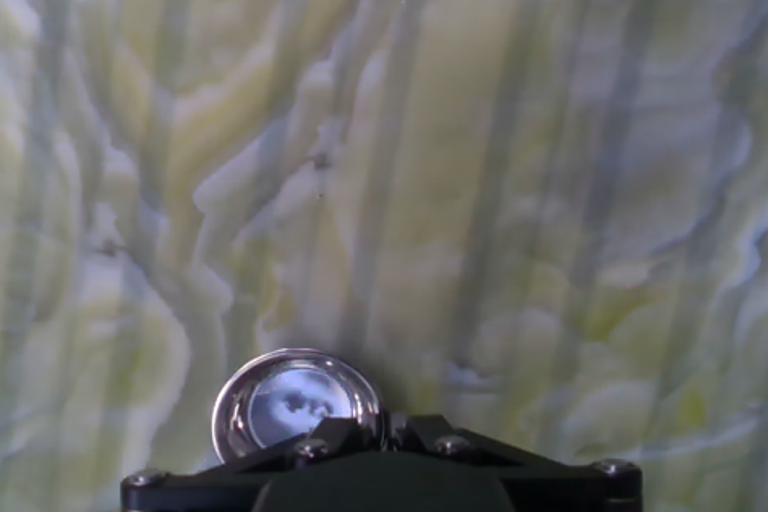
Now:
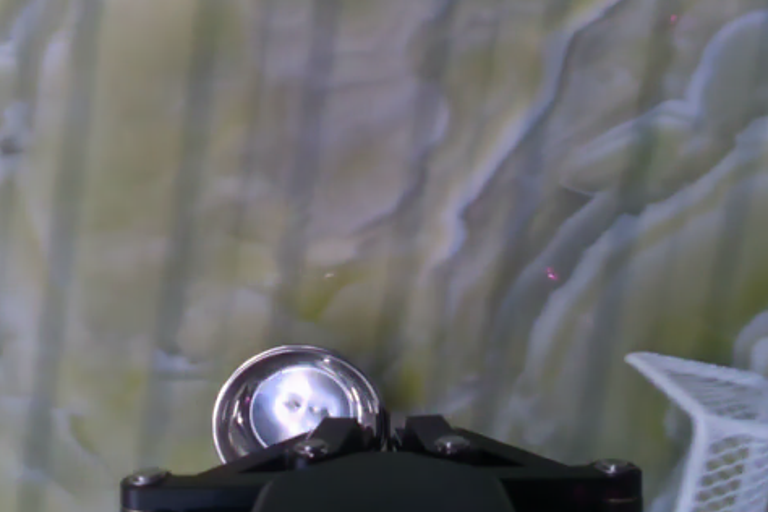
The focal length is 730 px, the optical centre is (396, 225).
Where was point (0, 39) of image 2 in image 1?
[320, 57]
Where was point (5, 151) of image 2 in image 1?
[318, 165]
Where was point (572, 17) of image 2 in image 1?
out of view
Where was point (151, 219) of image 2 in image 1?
[451, 235]
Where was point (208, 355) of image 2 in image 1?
[495, 371]
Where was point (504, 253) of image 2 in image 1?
out of view
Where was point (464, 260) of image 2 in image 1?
[755, 286]
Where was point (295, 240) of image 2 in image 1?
[588, 261]
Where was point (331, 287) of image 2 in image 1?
[620, 309]
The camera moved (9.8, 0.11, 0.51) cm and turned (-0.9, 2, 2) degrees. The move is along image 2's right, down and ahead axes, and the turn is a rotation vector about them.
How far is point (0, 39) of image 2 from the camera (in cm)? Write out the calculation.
Same point in image 1: (320, 57)
Lens distortion: small
Without the rotation = (320, 57) rotated by (0.9, -2, -2) degrees = (288, 47)
Disparity in x = 288 - 0 = 288 px
Pixels from centre = 288 - 396 = -108 px
Depth = (focal length · move right - pixels from centre · move ahead) / disparity = (730 · 9.8 - (-108) · 0.51) / 288 = (7154 - (-55.08)) / 288 = 7209.08 / 288 = 25.0 cm
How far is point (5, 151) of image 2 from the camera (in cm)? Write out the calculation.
Same point in image 1: (318, 165)
Lens distortion: small
Without the rotation = (318, 165) rotated by (0.9, -2, -2) degrees = (290, 156)
Disparity in x = 290 - 5 = 285 px
Pixels from centre = 290 - 396 = -106 px
Depth = (focal length · move right - pixels from centre · move ahead) / disparity = (730 · 9.8 - (-106) · 0.51) / 285 = (7154 - (-54.06)) / 285 = 7208.06 / 285 = 25.3 cm
